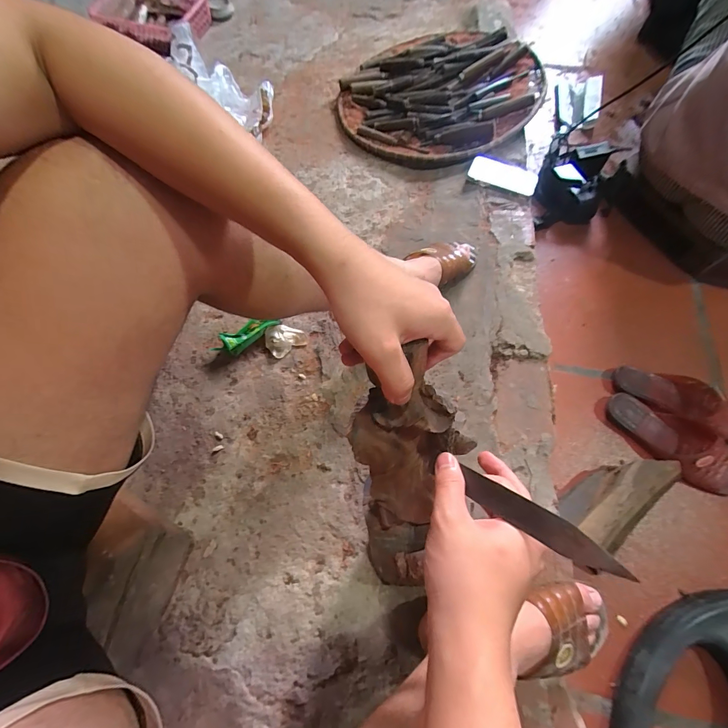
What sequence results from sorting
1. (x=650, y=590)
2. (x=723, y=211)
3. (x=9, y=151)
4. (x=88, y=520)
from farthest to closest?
(x=723, y=211)
(x=650, y=590)
(x=88, y=520)
(x=9, y=151)

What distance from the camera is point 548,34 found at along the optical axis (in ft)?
3.468

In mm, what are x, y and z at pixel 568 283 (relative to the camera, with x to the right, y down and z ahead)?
(438, -174, 752)

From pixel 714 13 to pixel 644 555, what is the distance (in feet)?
3.103

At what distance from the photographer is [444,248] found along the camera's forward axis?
64.9cm

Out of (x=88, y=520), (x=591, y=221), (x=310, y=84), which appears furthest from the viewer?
(x=310, y=84)

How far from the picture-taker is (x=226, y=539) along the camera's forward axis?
0.534 metres

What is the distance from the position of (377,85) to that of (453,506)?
1045 millimetres

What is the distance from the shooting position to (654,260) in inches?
29.87

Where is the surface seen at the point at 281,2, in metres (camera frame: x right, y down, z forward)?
(-0.254, -1.109, 1.076)

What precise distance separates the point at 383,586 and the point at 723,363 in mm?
753

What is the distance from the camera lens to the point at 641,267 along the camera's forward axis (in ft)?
2.479

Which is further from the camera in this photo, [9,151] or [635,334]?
[635,334]

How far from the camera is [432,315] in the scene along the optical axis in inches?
9.73

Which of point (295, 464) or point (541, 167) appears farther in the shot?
point (541, 167)

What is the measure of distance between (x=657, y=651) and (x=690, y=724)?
0.097 m

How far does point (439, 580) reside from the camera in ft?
0.692

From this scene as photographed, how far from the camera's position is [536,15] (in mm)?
1092

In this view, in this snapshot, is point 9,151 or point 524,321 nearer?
point 9,151

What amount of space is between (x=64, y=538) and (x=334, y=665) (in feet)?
1.191

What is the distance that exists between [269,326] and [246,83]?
0.800 meters

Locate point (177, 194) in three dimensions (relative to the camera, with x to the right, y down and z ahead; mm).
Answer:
(-141, -128, 265)

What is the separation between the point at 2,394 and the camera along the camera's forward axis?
25.9cm
